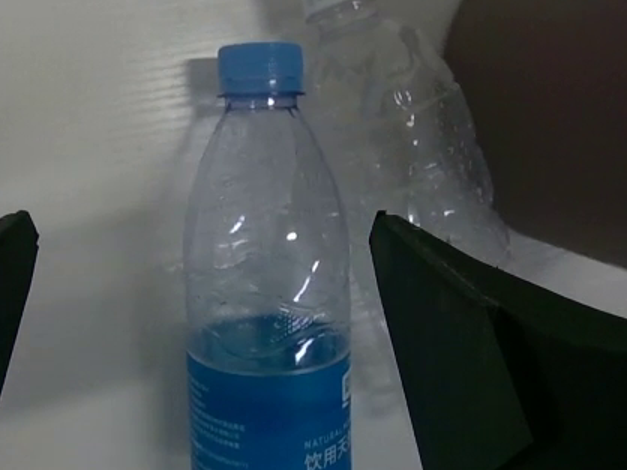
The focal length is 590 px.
L/R of the label w.r.t. gripper:
Right.
the label z distance from camera:
20 centimeters.
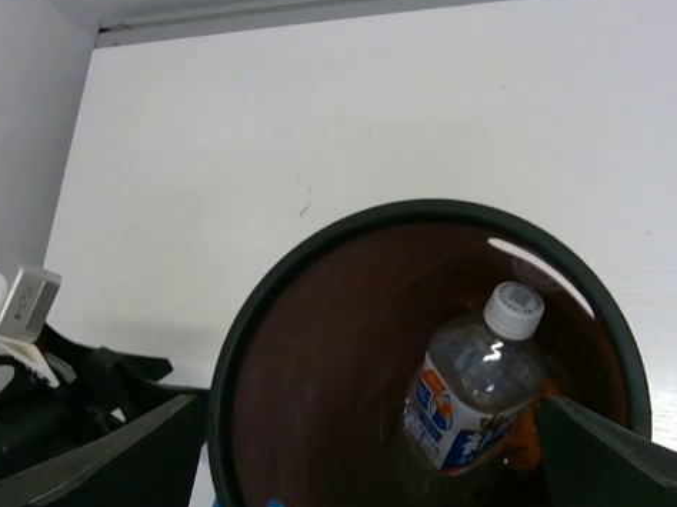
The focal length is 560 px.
L/R of the label at (x=456, y=434) w.r.t. gripper:
Right.
the label at (x=456, y=434) z distance from camera:
34 centimeters.
